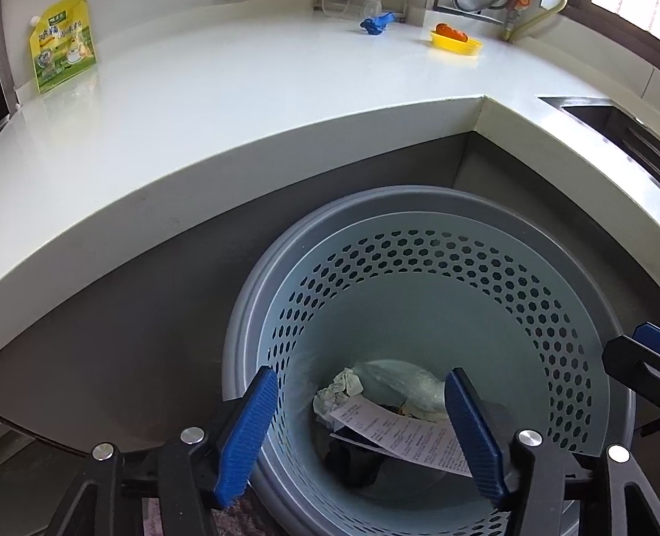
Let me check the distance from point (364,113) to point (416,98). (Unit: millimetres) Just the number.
51
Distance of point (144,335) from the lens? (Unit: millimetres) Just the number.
187
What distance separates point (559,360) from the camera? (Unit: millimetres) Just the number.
220
